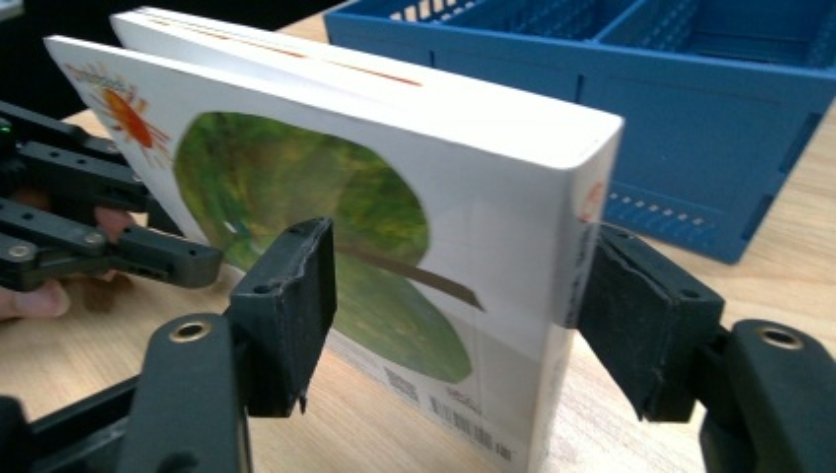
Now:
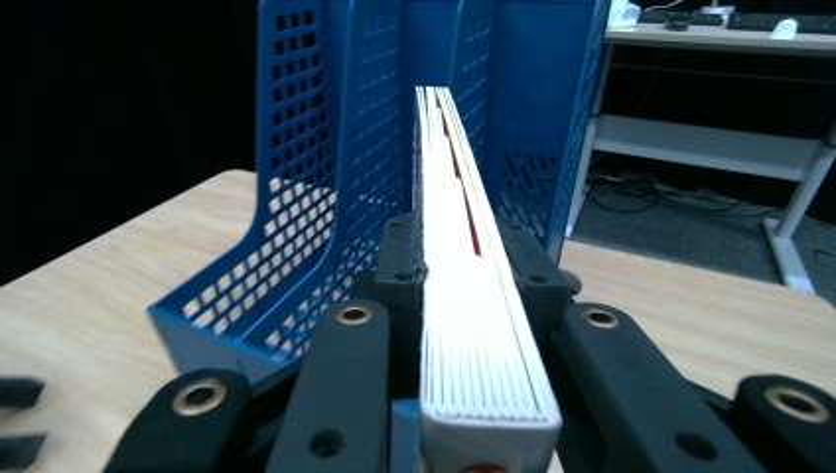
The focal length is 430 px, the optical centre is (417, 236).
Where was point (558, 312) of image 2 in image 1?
on the gripper
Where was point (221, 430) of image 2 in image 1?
on the gripper
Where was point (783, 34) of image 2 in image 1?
out of view
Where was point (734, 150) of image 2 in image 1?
out of view
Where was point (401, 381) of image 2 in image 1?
on the gripper
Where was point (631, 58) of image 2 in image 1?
out of view
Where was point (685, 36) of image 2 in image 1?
out of view
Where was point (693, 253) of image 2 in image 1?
out of view
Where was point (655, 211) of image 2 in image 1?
out of view
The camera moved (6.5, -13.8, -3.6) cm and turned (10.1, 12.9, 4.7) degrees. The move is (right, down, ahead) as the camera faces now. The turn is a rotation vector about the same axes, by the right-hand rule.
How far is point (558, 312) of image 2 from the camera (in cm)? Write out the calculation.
Match in image 1: it moves with the camera, so can't triangulate
Depth by eye ≈ 7.9 cm
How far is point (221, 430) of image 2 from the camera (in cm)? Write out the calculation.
Match in image 1: it moves with the camera, so can't triangulate
Depth by eye ≈ 5.3 cm
